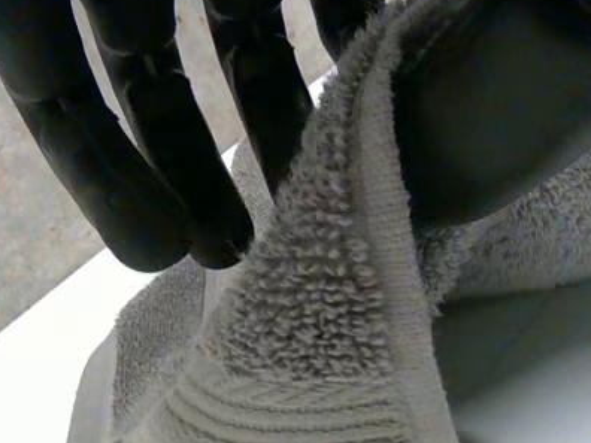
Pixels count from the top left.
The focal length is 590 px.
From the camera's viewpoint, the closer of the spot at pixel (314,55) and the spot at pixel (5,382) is the spot at pixel (5,382).
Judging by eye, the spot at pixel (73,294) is 0.571 meters from the camera.
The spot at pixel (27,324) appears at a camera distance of 0.577 meters.
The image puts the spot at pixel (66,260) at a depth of 0.643 meters.
